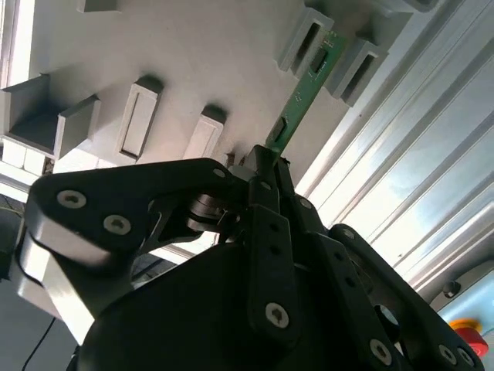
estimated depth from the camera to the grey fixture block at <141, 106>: 205 mm
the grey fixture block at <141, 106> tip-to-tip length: 59 mm
